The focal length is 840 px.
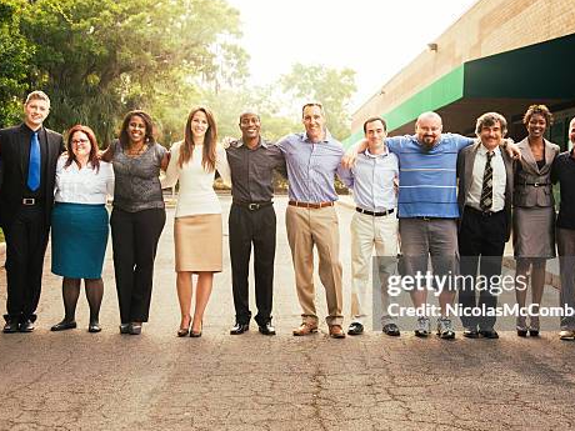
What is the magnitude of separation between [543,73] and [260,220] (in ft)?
35.0

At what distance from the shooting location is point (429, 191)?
7183 mm

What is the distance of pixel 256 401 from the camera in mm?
5206

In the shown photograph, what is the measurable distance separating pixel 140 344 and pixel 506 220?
328 cm

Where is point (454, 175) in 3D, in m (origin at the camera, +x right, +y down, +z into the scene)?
(1.43, -0.34, 7.20)

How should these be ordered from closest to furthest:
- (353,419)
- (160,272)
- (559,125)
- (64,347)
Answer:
(353,419)
(64,347)
(160,272)
(559,125)

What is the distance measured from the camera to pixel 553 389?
555cm

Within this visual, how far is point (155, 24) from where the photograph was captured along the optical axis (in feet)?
117

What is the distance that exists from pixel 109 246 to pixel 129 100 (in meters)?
22.3

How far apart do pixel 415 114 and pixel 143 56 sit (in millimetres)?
16019

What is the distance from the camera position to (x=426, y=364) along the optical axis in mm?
6225

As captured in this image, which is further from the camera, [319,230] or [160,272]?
[160,272]

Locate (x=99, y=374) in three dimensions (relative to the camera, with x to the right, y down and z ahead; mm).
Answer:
(-1318, 1112, 5934)

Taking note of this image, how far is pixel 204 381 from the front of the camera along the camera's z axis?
18.7 feet

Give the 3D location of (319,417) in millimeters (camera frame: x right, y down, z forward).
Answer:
(183, 1163, 4843)

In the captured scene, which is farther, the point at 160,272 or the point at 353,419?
the point at 160,272

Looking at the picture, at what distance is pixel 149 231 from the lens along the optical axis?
7429 mm

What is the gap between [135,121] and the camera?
7.39 metres

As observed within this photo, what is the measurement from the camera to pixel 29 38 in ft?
101

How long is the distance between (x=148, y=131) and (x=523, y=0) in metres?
15.7

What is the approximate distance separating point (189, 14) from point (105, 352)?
33705mm

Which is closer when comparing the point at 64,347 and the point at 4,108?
the point at 64,347

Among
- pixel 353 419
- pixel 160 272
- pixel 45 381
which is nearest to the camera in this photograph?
pixel 353 419
